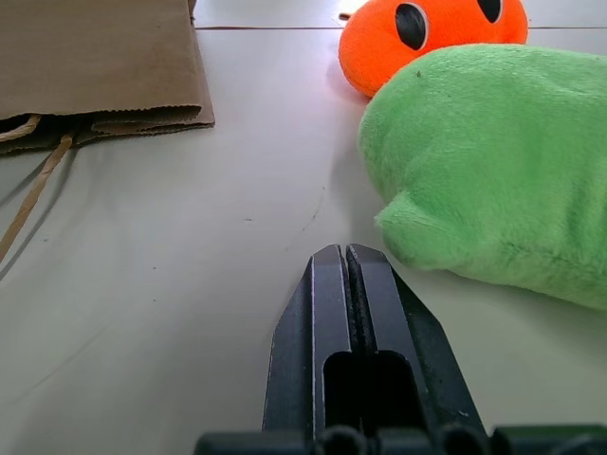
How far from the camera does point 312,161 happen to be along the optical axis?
0.501ft

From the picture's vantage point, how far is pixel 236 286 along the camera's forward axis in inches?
4.40

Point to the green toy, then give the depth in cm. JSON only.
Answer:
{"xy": [493, 171], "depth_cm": 9.1}

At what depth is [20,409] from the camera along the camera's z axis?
0.090 metres

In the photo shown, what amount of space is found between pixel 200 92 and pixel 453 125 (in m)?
0.115

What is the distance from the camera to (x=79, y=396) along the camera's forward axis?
0.303 feet

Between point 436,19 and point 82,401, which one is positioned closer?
point 82,401

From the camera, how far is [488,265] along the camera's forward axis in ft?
0.309

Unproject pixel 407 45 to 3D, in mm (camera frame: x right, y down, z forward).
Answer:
(47, -79, 161)

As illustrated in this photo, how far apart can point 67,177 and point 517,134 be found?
0.500 feet

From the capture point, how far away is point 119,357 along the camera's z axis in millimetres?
98

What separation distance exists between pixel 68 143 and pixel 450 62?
145 mm

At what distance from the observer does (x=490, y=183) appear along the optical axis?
0.296 ft

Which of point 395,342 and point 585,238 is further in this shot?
point 585,238

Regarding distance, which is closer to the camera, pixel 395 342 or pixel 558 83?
pixel 395 342

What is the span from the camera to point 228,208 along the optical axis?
0.134 meters

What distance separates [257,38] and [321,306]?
0.217 metres

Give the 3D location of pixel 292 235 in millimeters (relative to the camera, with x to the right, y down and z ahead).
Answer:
(-2, 3, 125)
